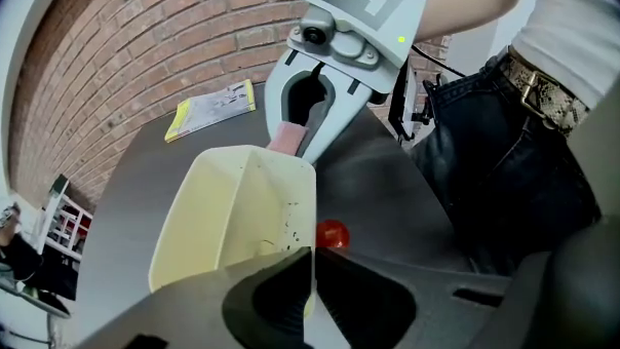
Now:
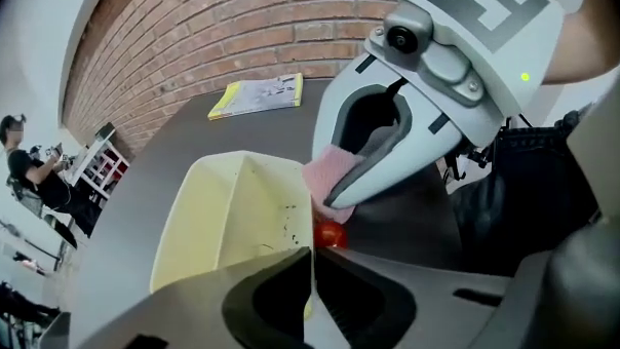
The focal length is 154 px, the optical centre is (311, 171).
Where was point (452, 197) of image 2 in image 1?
[409, 155]
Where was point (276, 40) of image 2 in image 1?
[220, 51]
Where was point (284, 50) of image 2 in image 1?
[229, 60]
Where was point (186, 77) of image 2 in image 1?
[133, 106]
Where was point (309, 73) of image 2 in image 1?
[257, 78]
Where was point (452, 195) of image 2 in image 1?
[408, 153]
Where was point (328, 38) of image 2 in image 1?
[270, 42]
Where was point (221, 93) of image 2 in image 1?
[172, 115]
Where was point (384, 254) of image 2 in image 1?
[368, 214]
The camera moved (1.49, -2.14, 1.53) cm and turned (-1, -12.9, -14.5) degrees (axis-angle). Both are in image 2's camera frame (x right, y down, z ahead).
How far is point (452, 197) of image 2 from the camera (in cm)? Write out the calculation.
In image 1: (409, 155)
Lens distortion: too large to triangulate
Depth ≈ 18.8 cm
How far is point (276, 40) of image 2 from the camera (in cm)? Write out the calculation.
In image 1: (220, 51)
Lens distortion: too large to triangulate
Depth ≈ 38.7 cm
